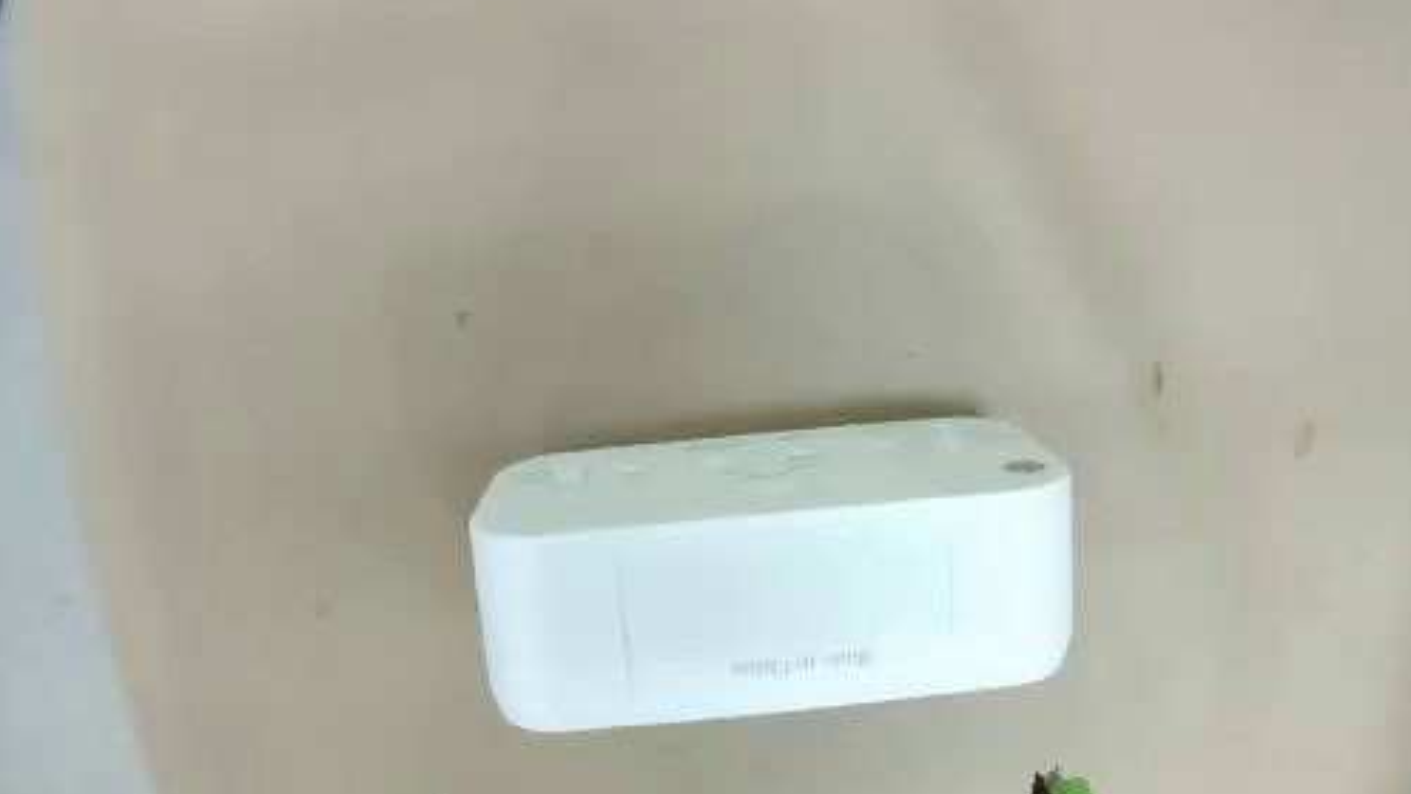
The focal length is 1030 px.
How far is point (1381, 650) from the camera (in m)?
0.296
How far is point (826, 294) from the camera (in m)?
0.265
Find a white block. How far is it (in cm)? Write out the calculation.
Position in the image: (772, 567)
Opposite edges: (479, 601), (1070, 544)
Apparent size = sqrt((1070 - 479)^2 + (601 - 544)^2) = 594 px
Real size ≈ 13.0 cm
Distance = focal length * real size / apparent size = 1030 * 13.0 / 594 = 22.5 cm
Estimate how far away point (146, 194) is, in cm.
25.7
